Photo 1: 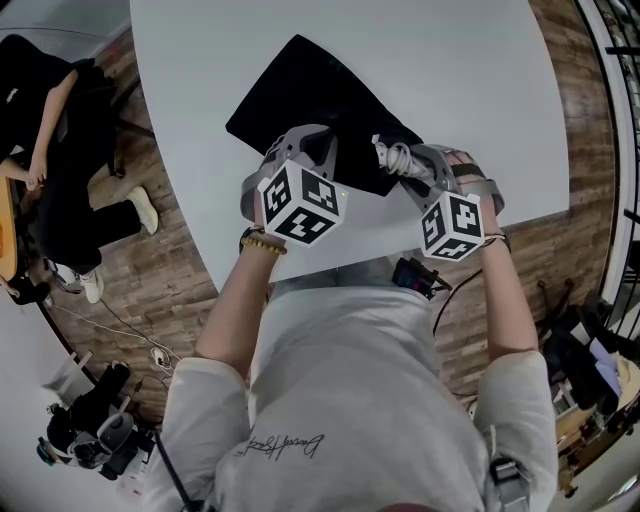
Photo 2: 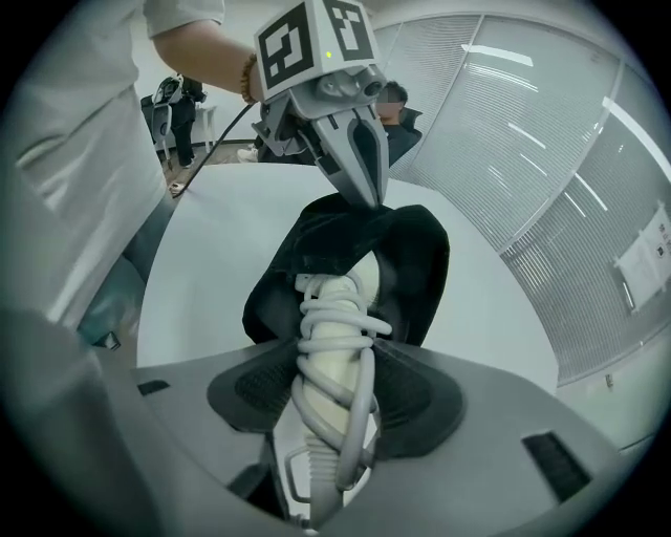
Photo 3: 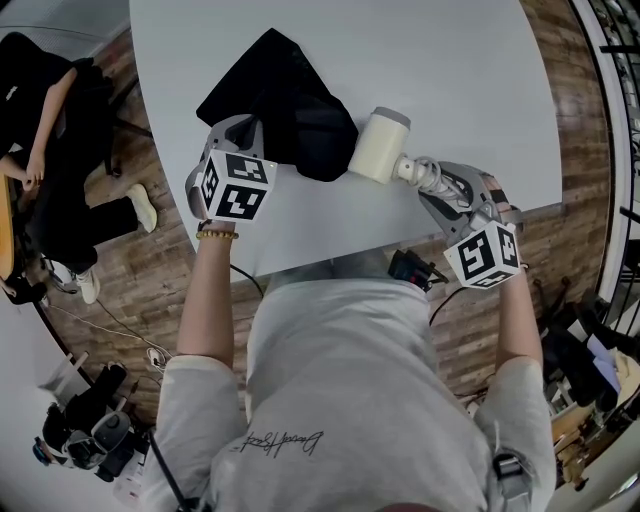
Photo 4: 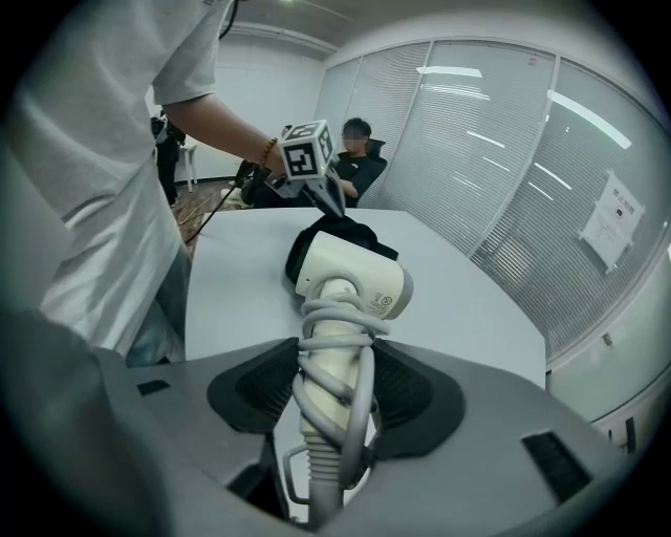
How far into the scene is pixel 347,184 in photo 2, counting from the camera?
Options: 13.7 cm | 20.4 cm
13.7 cm
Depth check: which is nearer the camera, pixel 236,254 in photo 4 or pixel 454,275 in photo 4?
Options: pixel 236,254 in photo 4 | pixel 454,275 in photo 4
pixel 236,254 in photo 4
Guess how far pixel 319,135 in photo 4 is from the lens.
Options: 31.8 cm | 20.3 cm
20.3 cm
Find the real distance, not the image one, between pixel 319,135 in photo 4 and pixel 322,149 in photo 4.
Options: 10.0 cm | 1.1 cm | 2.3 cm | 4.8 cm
2.3 cm
